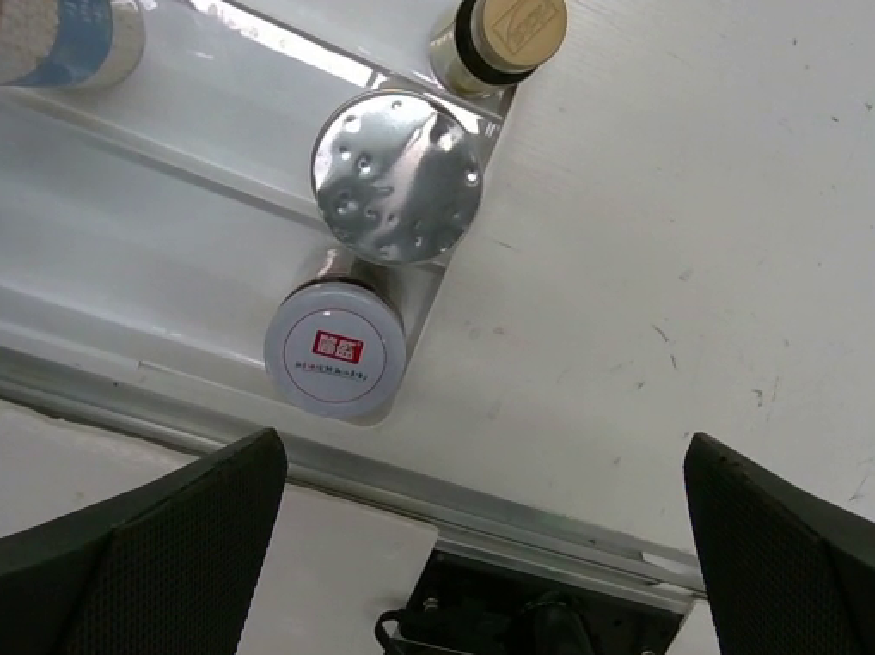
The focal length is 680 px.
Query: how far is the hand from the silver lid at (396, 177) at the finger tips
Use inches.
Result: 4.4 inches from the fingertips.
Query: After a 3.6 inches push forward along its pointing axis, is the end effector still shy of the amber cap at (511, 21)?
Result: Yes
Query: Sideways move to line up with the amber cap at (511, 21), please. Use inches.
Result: 0.2 inches to the right, more or less.
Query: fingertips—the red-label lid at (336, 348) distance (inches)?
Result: 6.5 inches from the fingertips.
